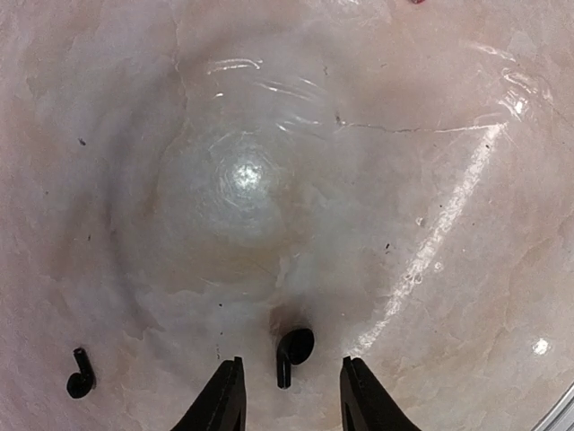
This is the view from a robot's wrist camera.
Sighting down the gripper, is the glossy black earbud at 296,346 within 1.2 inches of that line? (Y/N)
Y
